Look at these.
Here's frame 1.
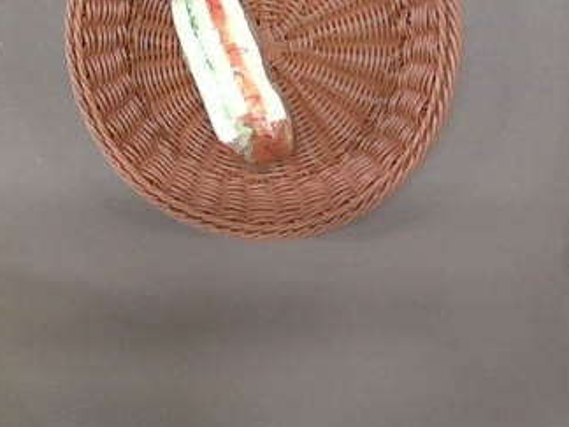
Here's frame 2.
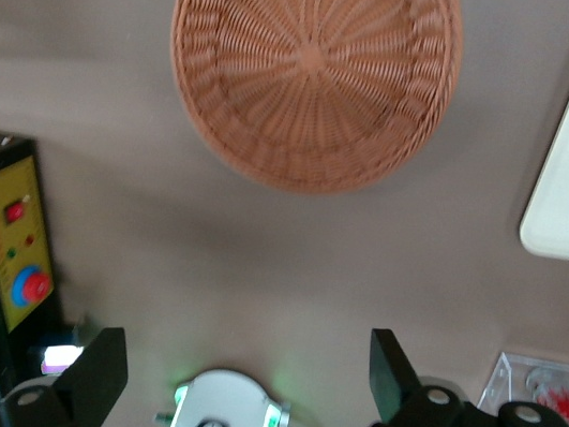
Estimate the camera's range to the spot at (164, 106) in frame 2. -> 0.513 metres
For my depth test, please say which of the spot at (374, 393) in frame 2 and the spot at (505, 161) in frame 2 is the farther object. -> the spot at (505, 161) in frame 2
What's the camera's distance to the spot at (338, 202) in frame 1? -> 0.549 metres
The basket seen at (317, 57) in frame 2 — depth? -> 0.455 metres
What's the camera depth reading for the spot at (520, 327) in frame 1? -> 0.607 metres
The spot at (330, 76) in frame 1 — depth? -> 0.556 metres
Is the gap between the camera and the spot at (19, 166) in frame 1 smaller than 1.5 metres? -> yes
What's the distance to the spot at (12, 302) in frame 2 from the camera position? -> 0.562 metres
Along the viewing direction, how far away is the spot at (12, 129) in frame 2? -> 0.557 metres
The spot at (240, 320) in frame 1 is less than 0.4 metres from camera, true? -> no
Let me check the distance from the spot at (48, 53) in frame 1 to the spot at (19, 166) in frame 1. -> 0.100 metres
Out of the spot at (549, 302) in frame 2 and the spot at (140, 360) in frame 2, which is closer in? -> the spot at (549, 302) in frame 2
